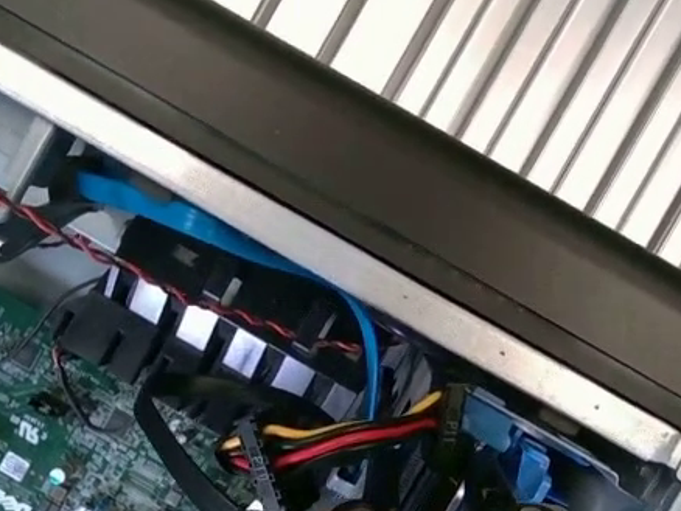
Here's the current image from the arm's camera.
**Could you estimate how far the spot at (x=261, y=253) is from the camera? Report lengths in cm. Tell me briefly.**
17.3 centimetres.

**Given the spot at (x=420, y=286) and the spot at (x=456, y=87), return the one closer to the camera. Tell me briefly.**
Should be the spot at (x=420, y=286).

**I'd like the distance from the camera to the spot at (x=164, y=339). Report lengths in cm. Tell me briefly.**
Maybe 24.0 centimetres.

